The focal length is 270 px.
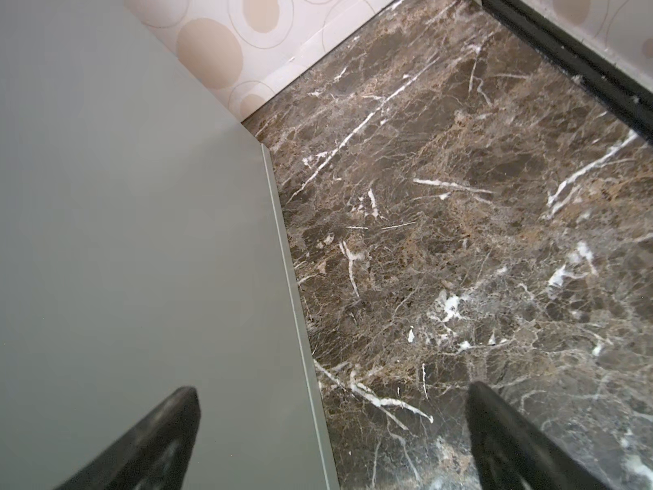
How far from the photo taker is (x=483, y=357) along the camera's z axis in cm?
23.9

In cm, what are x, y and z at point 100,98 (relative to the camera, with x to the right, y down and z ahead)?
(-16.9, -10.3, 20.7)

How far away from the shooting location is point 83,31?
0.22 meters

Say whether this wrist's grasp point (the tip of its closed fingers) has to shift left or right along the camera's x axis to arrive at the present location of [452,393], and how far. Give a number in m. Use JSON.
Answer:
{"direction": "right", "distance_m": 0.112}

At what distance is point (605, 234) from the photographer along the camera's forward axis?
0.23 metres

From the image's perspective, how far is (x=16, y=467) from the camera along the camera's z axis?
0.341 feet

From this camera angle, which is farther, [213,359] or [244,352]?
[244,352]

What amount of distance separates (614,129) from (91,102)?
17.15 inches

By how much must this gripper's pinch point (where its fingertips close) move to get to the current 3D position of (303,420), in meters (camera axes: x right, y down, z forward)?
(-0.022, 0.104, 0.165)

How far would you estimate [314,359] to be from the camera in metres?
0.31

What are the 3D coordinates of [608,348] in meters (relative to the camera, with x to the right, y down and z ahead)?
(0.215, 0.073, 0.205)

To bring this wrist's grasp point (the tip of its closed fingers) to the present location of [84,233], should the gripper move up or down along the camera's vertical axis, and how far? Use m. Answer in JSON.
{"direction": "up", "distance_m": 0.056}

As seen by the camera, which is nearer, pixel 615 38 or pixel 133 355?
pixel 133 355

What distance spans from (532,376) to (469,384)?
1.89 inches

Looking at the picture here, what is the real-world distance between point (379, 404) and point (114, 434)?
21.2cm

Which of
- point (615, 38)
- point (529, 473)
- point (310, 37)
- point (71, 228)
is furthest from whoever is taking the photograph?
point (310, 37)

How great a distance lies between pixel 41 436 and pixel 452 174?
0.35 metres

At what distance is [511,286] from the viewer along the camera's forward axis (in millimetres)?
246

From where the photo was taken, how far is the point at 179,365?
17.7cm

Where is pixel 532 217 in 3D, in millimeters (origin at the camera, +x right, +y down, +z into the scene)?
(195, -24, 255)

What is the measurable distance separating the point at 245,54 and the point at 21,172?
1.457 feet

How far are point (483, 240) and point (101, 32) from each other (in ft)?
1.27

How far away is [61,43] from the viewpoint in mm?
197

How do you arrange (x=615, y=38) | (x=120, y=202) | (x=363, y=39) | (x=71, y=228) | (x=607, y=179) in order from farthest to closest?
(x=363, y=39), (x=615, y=38), (x=607, y=179), (x=120, y=202), (x=71, y=228)

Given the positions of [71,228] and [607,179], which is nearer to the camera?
[71,228]

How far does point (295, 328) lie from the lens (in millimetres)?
311

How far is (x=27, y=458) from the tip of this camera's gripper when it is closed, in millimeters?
118
